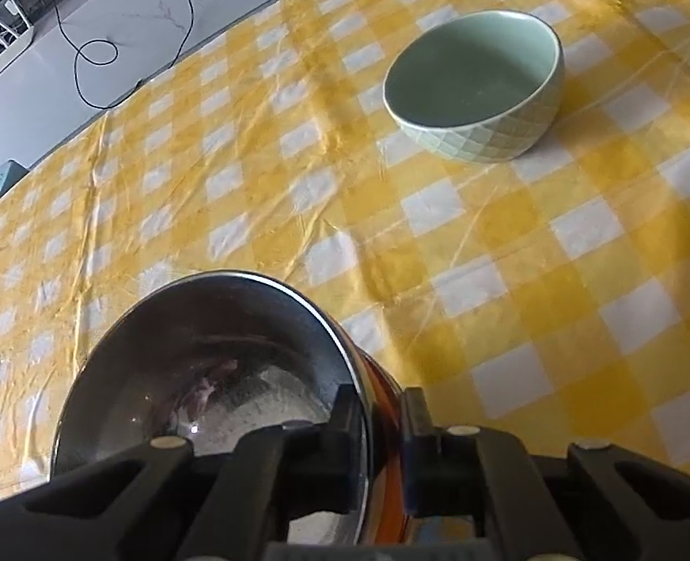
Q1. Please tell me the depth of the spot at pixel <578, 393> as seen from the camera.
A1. That's 234 millimetres.

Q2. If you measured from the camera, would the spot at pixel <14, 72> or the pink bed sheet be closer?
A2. I can't answer that: there isn't a pink bed sheet in the photo.

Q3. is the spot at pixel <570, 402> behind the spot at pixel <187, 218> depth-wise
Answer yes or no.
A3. No

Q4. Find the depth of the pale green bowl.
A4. Estimated at 330 millimetres.

